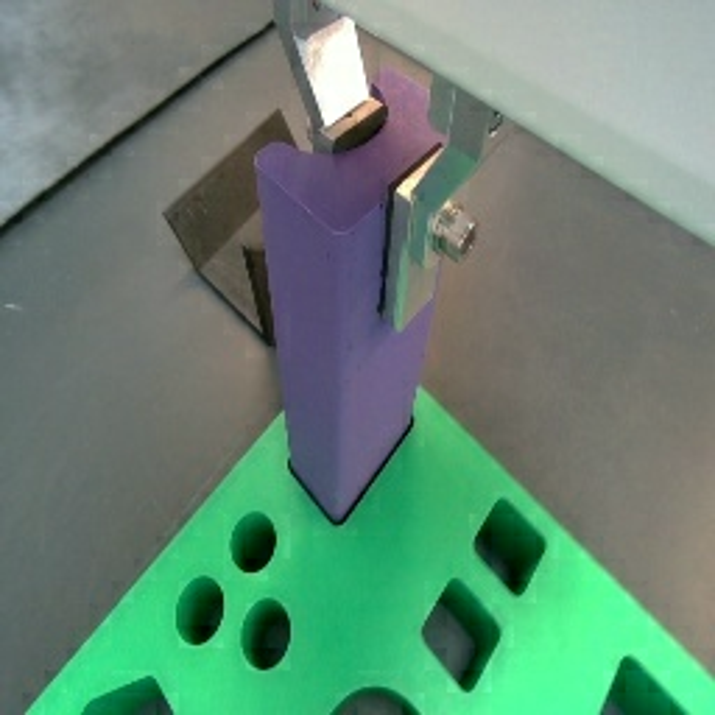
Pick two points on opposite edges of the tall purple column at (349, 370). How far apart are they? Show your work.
Real size ≈ 13.2 cm
Edges: (349, 155), (349, 512)
Size in the image = 512 - 155 = 357 px
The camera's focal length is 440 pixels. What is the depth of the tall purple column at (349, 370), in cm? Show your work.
Distance = focal length × real size / size in the image = 440 × 13.2 / 357 = 16.3 cm
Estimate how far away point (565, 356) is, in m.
0.309
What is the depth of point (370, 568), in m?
0.203
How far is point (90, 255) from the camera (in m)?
0.347
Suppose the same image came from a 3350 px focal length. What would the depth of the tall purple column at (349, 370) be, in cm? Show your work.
Distance = focal length × real size / size in the image = 3350 × 13.2 / 357 = 123.9 cm
